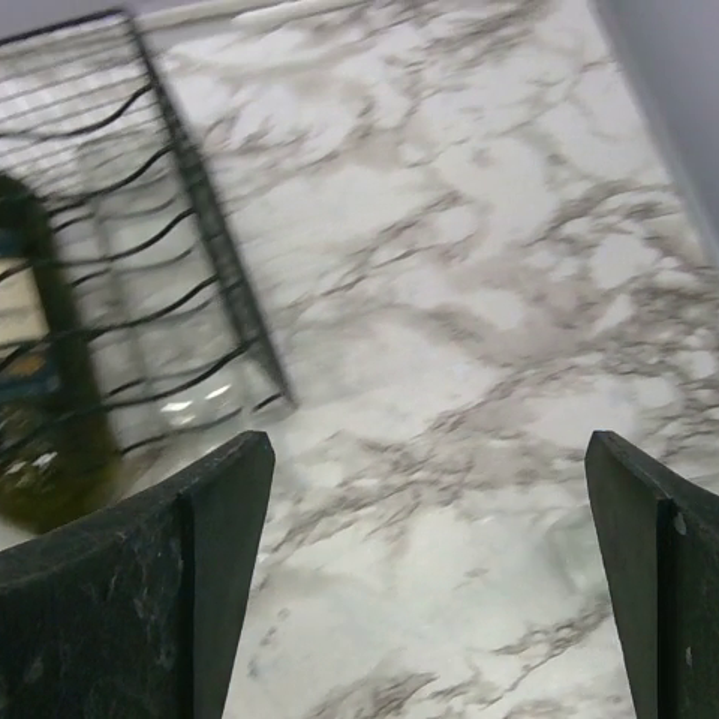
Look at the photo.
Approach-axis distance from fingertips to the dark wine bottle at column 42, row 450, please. 4.1 inches.
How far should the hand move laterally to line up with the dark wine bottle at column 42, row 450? 8.4 inches left.
